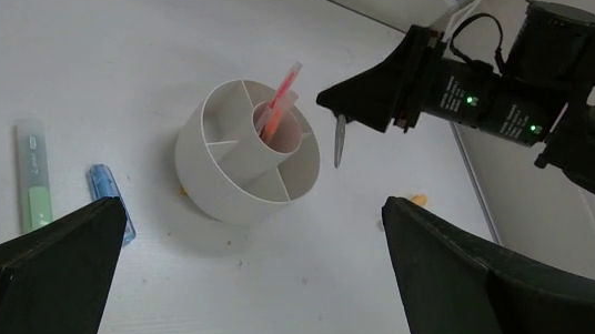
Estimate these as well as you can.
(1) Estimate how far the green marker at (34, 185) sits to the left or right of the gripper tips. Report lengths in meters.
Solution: Approximately 0.205 m left.
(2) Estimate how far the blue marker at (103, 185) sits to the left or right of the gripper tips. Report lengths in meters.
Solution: Approximately 0.156 m left.
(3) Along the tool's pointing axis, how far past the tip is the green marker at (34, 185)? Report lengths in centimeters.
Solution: Around 14.3 cm to go.
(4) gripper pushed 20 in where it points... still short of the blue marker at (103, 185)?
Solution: no
